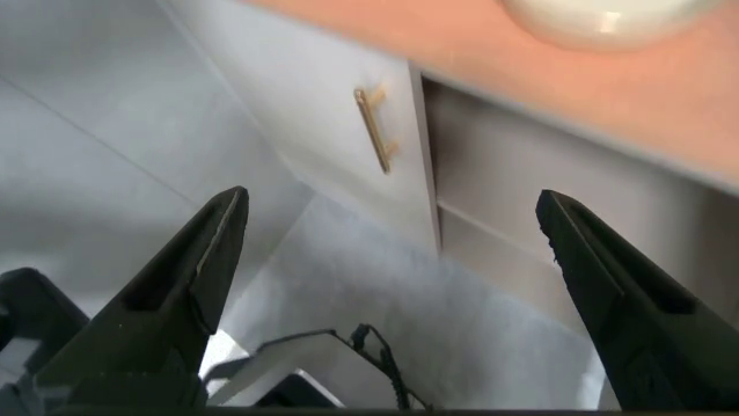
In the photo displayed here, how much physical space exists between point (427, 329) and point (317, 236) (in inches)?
15.22

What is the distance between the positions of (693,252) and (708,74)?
13.53 inches

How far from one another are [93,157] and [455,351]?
0.806m

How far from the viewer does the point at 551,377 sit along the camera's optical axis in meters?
0.799

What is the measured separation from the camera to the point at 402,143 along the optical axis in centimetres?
45.1

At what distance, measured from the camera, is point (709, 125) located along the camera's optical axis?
0.682 ft

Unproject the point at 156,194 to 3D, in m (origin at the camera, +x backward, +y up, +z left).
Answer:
(-0.729, 0.027, 0.411)

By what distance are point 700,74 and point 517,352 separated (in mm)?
744

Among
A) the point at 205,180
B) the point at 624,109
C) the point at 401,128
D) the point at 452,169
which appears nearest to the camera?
the point at 624,109

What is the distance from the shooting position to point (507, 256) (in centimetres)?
80.5

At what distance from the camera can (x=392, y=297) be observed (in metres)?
0.946

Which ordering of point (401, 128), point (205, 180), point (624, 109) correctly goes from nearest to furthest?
1. point (624, 109)
2. point (401, 128)
3. point (205, 180)

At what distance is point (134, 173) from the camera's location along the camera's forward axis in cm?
67.8

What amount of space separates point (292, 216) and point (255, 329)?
1.044 ft

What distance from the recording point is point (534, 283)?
0.773m

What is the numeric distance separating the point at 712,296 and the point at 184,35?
823mm

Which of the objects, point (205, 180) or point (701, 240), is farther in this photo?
point (205, 180)

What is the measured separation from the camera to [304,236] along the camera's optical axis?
107.0cm

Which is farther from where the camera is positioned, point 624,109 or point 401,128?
point 401,128

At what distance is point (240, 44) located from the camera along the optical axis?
49.6cm

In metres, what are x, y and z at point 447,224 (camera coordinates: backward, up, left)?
(-0.851, -0.036, -0.175)

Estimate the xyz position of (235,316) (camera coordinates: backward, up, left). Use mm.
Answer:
(-1030, -297, 365)

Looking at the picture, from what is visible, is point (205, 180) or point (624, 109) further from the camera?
point (205, 180)
